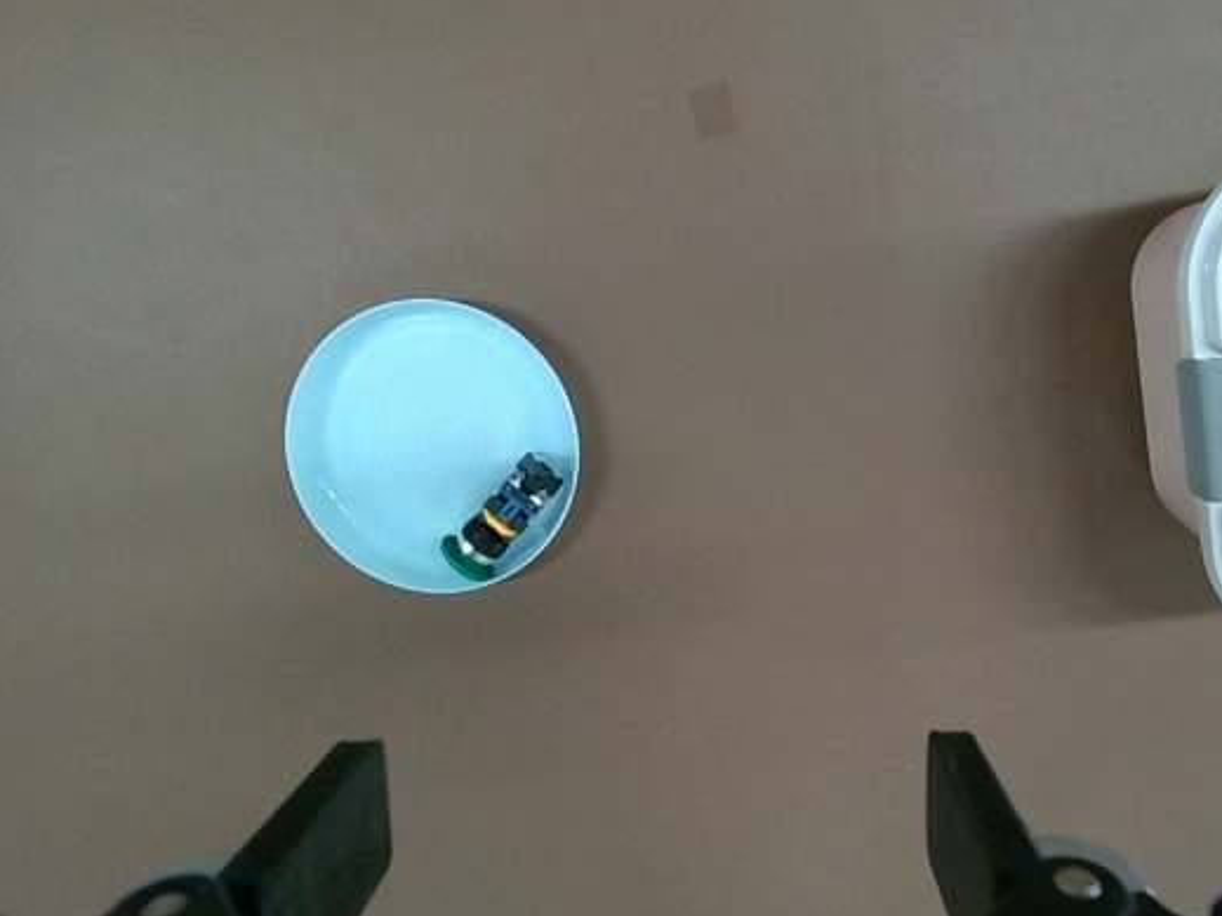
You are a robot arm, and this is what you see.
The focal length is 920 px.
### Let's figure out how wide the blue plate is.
188 mm.

